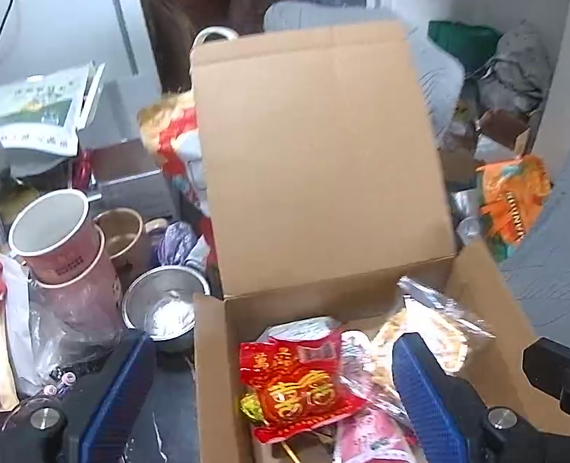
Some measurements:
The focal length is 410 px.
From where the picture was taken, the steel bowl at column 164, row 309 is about 45.5 centimetres away.
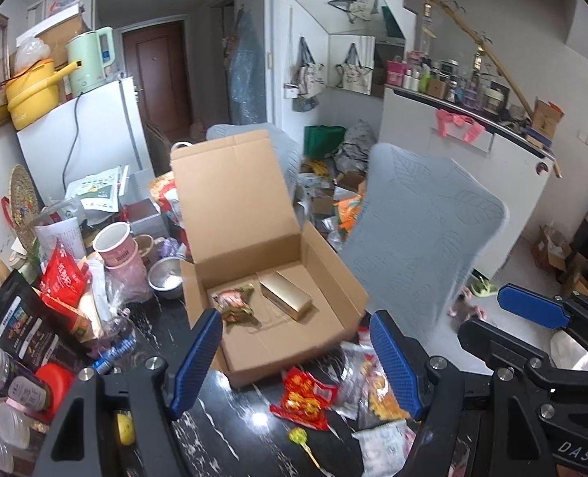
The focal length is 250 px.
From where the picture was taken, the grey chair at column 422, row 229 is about 64.7 centimetres away.
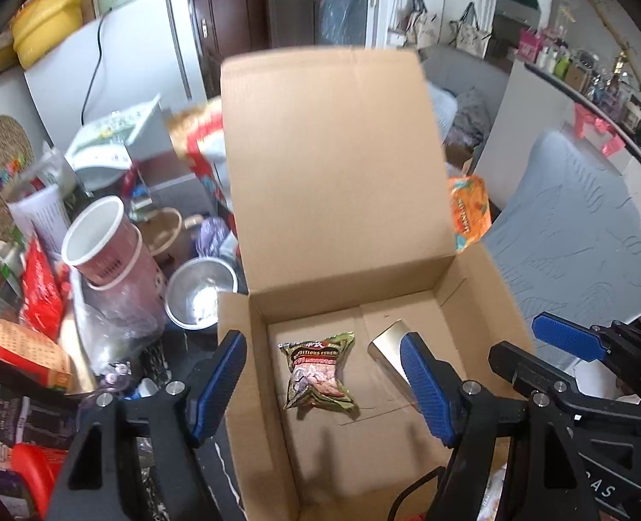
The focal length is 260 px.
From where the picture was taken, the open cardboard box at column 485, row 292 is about 23.3 centimetres away.
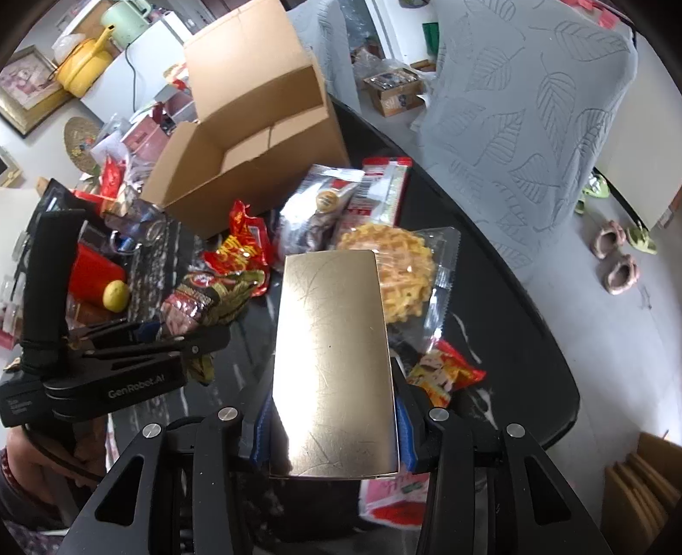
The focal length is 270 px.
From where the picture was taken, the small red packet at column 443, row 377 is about 15.6 centimetres away.
